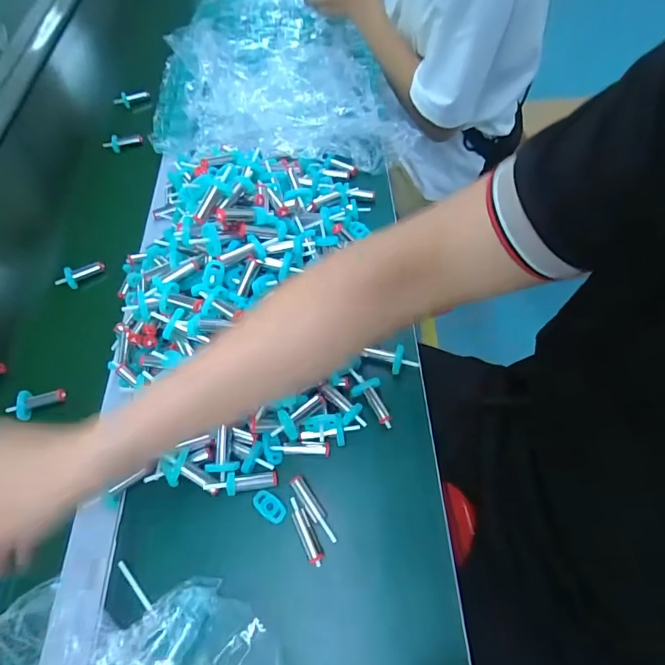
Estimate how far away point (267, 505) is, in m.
0.38
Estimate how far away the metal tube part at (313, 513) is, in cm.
37.3
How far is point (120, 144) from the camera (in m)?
0.67
